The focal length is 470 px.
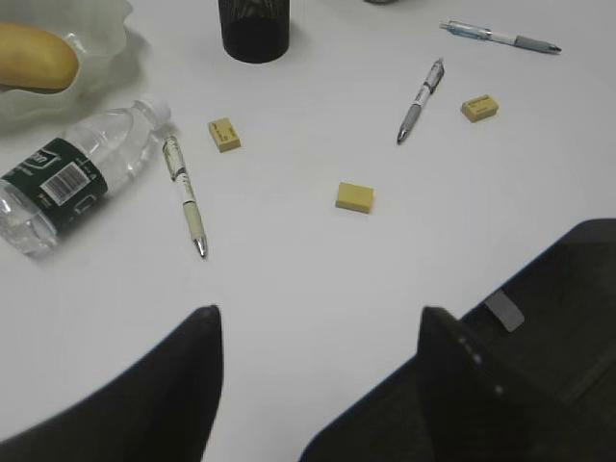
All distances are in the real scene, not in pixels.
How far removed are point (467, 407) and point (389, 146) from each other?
400 millimetres

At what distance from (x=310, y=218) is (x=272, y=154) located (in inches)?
3.26

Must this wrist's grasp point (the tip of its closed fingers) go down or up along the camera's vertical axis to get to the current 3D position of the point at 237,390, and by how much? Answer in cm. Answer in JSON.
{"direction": "down", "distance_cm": 9.0}

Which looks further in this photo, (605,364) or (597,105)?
(605,364)

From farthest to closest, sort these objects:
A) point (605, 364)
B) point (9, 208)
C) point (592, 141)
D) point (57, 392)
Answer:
1. point (605, 364)
2. point (592, 141)
3. point (9, 208)
4. point (57, 392)

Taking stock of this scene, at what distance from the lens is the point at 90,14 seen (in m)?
0.525

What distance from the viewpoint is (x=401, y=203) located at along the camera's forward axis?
42.9 centimetres

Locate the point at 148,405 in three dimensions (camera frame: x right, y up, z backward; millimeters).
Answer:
(-25, -30, -75)

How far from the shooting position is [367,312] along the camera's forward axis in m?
0.365

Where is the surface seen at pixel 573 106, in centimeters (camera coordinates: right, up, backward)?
(28.6, 11.6, -51.6)

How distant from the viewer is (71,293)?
0.365 m

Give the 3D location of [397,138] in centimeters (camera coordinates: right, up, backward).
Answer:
(9.0, 7.5, -47.2)

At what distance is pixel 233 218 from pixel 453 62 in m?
0.327

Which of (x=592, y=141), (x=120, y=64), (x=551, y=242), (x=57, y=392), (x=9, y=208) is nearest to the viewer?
(x=57, y=392)

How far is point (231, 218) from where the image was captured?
1.351 feet

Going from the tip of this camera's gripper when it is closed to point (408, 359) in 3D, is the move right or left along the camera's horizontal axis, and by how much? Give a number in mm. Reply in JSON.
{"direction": "right", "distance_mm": 71}

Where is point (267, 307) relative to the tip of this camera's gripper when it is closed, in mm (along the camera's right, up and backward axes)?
(-34, -41, -244)

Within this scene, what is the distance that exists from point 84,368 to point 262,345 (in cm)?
12.4

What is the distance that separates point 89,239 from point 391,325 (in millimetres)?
254

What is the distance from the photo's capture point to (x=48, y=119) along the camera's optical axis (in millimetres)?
470

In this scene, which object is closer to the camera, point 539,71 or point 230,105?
point 230,105

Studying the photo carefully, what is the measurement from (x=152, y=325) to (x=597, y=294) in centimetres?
112.1

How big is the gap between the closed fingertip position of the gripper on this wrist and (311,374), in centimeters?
23.1

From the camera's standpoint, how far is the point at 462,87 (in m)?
0.527

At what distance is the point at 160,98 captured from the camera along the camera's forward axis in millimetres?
442

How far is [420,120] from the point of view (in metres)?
0.493
